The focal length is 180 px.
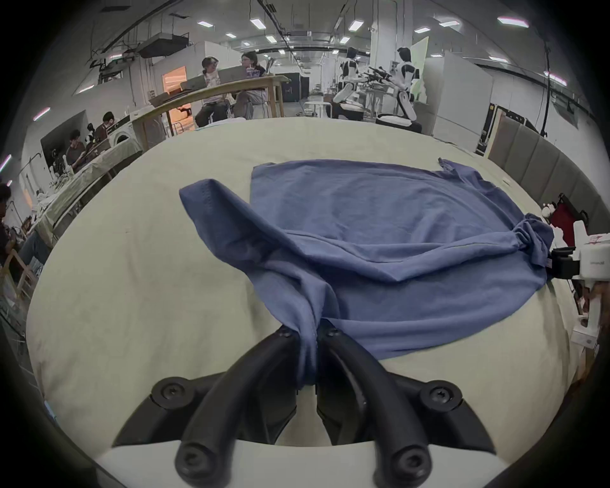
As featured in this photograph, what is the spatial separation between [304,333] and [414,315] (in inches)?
3.72

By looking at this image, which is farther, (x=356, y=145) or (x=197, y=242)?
(x=356, y=145)

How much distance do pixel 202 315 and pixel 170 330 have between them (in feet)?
0.116

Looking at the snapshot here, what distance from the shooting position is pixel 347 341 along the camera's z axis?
3.14 inches

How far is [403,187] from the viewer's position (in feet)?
0.815

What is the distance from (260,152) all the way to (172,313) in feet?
1.177

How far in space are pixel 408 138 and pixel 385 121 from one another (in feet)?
7.290

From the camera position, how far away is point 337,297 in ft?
0.441

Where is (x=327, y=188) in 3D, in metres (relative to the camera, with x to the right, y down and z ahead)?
(0.031, -0.079, 0.248)

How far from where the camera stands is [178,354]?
10.3cm

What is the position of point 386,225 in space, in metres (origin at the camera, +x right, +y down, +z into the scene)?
(0.091, -0.022, 0.189)

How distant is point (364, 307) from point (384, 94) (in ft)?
12.425

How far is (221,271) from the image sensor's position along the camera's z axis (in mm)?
158

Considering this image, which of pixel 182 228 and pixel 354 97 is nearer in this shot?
pixel 182 228

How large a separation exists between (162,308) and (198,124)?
263.2 cm

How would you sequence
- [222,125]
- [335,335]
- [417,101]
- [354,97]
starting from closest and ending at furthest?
[335,335], [222,125], [417,101], [354,97]

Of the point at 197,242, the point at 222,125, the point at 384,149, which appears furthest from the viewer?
the point at 222,125

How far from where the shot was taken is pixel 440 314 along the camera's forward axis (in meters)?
0.121

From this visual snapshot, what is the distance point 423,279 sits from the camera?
14.3cm

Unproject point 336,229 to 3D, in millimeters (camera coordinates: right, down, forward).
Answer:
(34, -16, 195)

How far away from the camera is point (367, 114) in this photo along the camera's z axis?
283.6 cm

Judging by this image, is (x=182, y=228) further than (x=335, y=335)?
Yes

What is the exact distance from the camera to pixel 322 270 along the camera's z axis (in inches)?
5.71
